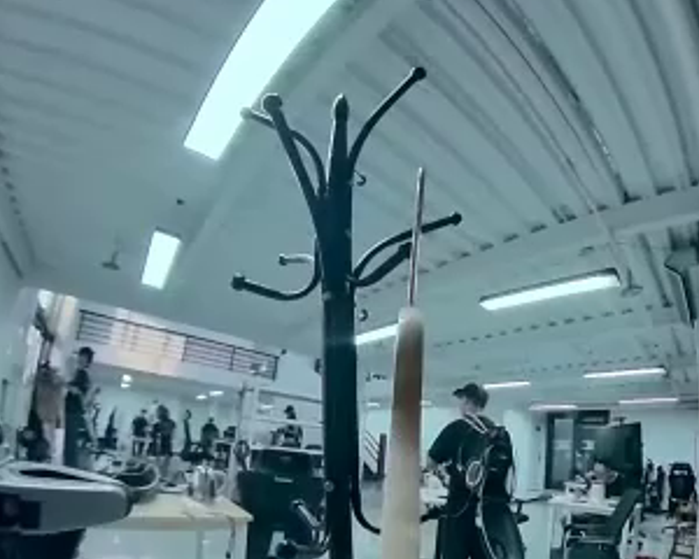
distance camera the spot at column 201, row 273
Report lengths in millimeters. 4007 mm
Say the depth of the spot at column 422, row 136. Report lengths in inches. 83.1 in
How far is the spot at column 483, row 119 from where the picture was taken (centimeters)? 191.4 cm
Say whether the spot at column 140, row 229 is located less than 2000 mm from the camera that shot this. no
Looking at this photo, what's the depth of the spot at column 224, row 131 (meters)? 1.793 m
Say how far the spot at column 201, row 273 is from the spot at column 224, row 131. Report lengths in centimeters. 252.5 cm
